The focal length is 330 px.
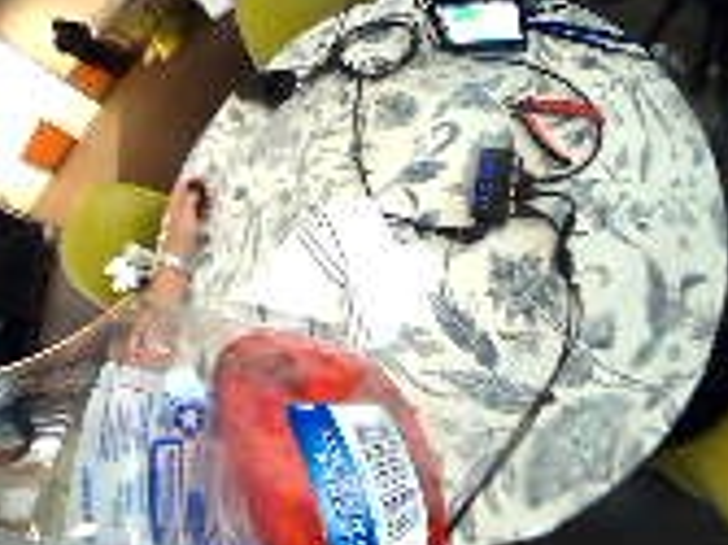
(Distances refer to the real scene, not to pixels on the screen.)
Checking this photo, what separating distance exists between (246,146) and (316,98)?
0.538ft

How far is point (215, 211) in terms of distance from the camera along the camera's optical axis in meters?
0.56

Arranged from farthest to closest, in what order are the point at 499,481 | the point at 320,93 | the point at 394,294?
the point at 320,93, the point at 394,294, the point at 499,481

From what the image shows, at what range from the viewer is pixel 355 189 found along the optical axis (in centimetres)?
44.9

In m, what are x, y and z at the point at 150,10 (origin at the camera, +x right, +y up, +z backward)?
(-2.304, 3.142, -2.614)

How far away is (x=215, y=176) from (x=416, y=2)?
1.758 ft

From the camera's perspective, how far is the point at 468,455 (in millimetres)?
292

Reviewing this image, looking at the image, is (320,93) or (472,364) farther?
(320,93)

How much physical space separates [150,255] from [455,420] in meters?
0.86

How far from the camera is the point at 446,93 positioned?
441 millimetres

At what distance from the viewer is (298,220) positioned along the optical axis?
470 millimetres

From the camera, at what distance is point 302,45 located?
2.121ft

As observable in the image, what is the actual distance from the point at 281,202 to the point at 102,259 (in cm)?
77.1

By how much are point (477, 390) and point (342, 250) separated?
0.23m

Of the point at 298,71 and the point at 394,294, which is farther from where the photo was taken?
the point at 298,71

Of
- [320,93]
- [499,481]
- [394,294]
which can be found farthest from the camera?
[320,93]

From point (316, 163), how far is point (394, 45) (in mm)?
270

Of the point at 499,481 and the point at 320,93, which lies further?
the point at 320,93

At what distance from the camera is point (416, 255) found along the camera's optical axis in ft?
1.25

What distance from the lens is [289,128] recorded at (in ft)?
1.80

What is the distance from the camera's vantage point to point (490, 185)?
352mm

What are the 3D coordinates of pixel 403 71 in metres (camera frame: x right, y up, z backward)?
(0.076, 0.322, -0.490)

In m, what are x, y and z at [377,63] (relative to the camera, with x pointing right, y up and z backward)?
(0.038, 0.362, -0.520)
